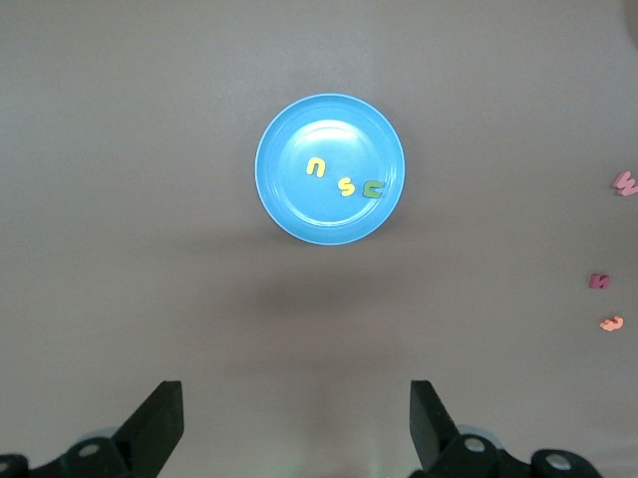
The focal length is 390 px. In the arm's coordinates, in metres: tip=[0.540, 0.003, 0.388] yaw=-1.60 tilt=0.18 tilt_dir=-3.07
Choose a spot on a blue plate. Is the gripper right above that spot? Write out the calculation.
Blue plate: pixel (329, 163)
Spot straight below the gripper: (308, 213)
Gap right in the image ≈ 0.030 m
Gap up in the image ≈ 0.066 m
Image right, in the arm's axes = (cos(yaw), sin(yaw)) = (cos(-1.60), sin(-1.60)) = (-0.029, -1.000)
Image up, in the arm's axes = (-sin(yaw), cos(yaw)) = (1.000, -0.029)
Move = gap right × image right + gap up × image up = 0.030 × (-0.029, -1.000) + 0.066 × (1.000, -0.029) = (0.065, -0.032) m
Target = tip + move = (0.540, 0.003) + (0.065, -0.032) = (0.605, -0.029) m
Length of the move = √(0.065² + (-0.032)²) = 0.072 m
Lined up (within 0.02 m)? 0.072 ≥ 0.02, so no
